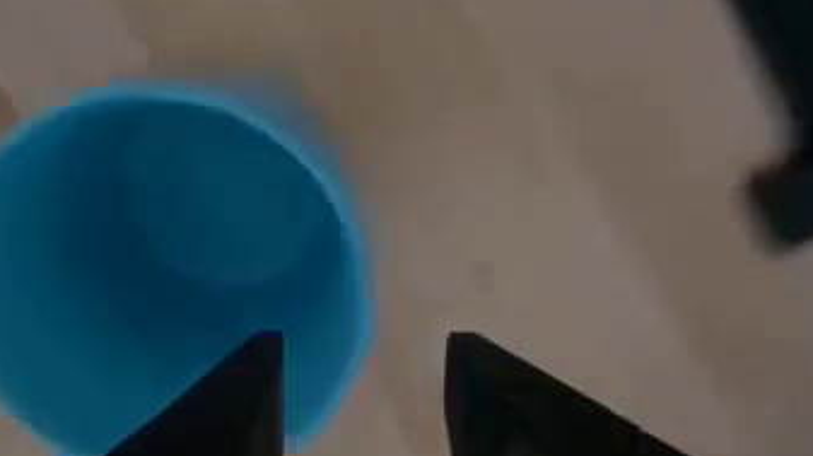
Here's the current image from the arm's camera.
Advance the TCP 0.3 meters along its approach direction: would it remain short of the blue mug? -> No.
How far is the blue mug laterally from where the fingertips are? Use m. Positive means right. -> -0.058
